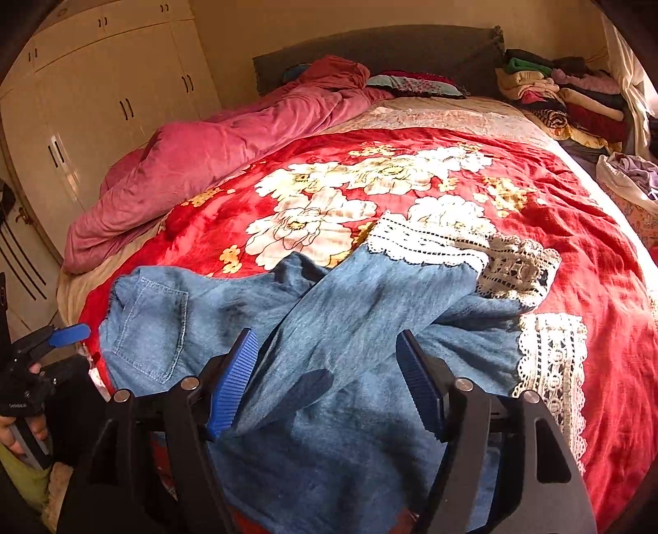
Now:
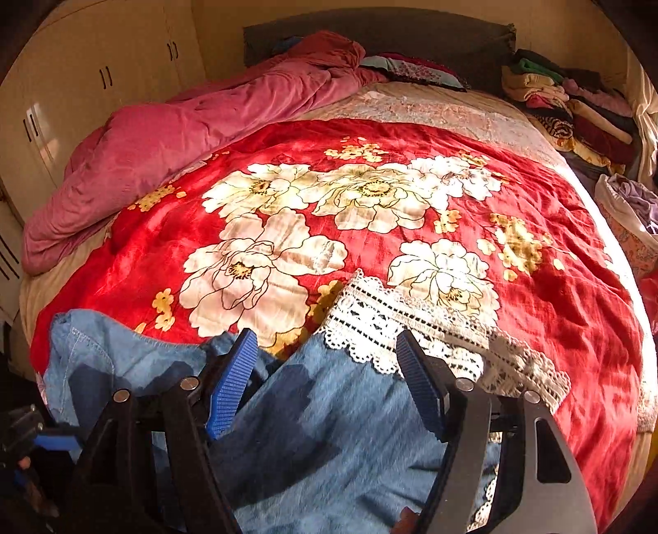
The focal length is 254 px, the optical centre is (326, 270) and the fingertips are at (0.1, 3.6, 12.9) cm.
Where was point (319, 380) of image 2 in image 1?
[367, 269]
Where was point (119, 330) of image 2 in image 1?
[190, 273]
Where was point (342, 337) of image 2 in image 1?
[380, 245]
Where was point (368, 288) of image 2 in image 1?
[394, 219]
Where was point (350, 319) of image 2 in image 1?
[384, 234]
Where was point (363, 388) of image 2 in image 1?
[400, 270]
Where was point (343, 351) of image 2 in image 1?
[382, 254]
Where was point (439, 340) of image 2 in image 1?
[450, 246]
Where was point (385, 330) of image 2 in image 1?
[410, 240]
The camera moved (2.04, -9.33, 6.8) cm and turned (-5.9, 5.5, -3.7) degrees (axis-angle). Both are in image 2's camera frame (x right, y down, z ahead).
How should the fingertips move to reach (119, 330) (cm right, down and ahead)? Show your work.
In image 1: (190, 273)
Lens distortion: too large to triangulate
Depth ≈ 18.6 cm
Right of the camera ≈ -20.8 cm
Down from the camera ≈ 6.0 cm
From the fingertips = (right, down, depth) - fingertips = (-20.8, 6.0, 18.6) - (0.1, 3.6, 12.9) = (-20.9, 2.4, 5.7) cm
If I closed now, would that point be between the fingertips? no
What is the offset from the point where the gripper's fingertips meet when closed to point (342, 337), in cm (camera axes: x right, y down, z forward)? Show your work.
In image 1: (380, 245)
Lens distortion: small
Without the rotation = (380, 245) rotated by (5.9, -5.5, 3.7) degrees = (358, 222)
Disparity in y = 222 - 337 = -115 px
Pixels from centre = 222 - 270 = -48 px
Depth = (focal length · move down - pixels from centre · move ahead) / disparity = (254 · (-9.33) - (-48) · 6.8) / (-115) = (-2369.82 - (-326.4)) / (-115) = -2043.42 / (-115) = 17.8 cm
Right of the camera = (x - centre x) · depth / focal length = (342 - 326) · 17.8 / 254 = 1.1 cm
Down from the camera = (y - centre y) · depth / focal length = (337 - 270) · 17.8 / 254 = 4.7 cm
From the fingertips = (right, down, depth) - fingertips = (1.1, 4.7, 17.8) - (0.1, 3.6, 12.9) = (1.0, 1.1, 4.9) cm
If I closed now, would that point be between the fingertips? no
